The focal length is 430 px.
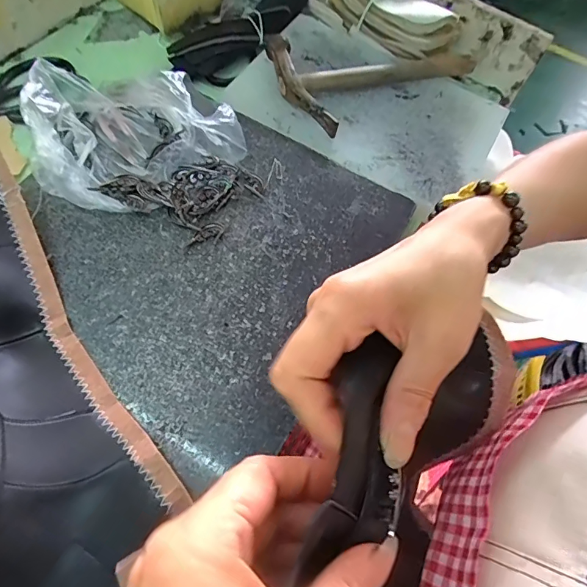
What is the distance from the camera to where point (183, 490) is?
289 millimetres

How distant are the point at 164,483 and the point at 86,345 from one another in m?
0.13

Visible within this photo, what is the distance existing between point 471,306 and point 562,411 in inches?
4.03

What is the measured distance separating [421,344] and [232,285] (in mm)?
233

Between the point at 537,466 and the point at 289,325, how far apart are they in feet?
0.69

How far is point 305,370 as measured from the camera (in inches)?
6.55

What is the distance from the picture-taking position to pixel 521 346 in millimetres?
678

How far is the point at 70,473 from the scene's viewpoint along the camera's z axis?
0.28 metres

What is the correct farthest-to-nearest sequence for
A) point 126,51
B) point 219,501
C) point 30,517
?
point 126,51
point 30,517
point 219,501

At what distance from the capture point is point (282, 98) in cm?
48.5

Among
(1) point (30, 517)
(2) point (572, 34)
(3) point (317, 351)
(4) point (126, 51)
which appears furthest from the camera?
(2) point (572, 34)

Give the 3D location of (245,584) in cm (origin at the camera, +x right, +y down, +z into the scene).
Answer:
(-1.4, 8.6, 12.8)

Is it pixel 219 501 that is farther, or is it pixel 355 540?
pixel 355 540

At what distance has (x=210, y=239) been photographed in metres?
0.40

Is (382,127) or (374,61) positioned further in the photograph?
(374,61)

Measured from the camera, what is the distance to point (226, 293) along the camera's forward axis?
1.249 ft

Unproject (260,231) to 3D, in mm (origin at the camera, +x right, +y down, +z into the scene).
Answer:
(-31, -59, 411)

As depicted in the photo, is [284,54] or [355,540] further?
[284,54]

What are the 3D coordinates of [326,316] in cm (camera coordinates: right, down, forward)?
(1.3, 0.9, 16.9)

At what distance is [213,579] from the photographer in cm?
12.2

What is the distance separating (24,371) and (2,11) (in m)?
0.42

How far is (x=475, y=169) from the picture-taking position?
48.1 centimetres

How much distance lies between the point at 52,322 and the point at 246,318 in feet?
0.51
